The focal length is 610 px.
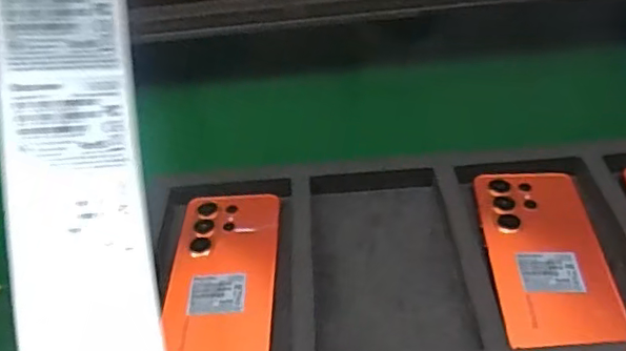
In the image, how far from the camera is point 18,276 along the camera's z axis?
19.6 cm

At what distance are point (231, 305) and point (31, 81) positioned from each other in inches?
9.73

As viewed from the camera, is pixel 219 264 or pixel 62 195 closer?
pixel 62 195

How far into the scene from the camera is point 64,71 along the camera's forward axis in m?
0.22

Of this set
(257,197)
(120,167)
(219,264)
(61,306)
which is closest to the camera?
(61,306)

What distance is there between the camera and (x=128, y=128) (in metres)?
0.23

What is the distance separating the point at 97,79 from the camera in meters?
0.22

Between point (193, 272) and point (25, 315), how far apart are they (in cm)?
25.8

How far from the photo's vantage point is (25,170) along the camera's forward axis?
0.21 metres

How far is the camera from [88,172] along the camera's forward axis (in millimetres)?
219

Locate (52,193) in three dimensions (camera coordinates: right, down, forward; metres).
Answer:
(-0.091, 0.006, 0.211)

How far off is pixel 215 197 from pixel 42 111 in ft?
0.96

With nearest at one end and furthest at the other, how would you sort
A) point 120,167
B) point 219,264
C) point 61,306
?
point 61,306
point 120,167
point 219,264

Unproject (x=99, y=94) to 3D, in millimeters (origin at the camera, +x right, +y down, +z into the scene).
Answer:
(-79, -30, 224)

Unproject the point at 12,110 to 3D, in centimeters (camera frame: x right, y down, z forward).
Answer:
(-10.6, -2.3, 21.2)

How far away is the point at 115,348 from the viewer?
0.20 meters

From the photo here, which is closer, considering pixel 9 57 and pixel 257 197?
pixel 9 57

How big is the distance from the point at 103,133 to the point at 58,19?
0.04 metres

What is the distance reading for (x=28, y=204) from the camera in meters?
0.21

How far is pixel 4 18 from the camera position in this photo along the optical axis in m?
0.21

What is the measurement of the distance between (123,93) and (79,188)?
0.128 ft

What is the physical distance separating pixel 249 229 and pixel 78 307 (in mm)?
279

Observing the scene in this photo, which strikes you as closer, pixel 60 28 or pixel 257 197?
pixel 60 28
